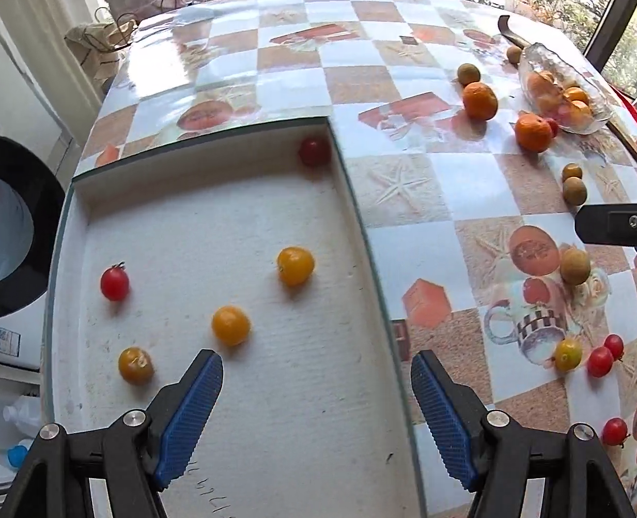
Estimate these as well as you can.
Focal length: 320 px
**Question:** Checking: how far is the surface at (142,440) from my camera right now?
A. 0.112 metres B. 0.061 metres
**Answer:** B. 0.061 metres

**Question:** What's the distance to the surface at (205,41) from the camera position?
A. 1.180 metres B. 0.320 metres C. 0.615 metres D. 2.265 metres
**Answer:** B. 0.320 metres

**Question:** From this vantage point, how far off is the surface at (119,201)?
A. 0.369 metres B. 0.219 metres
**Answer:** B. 0.219 metres

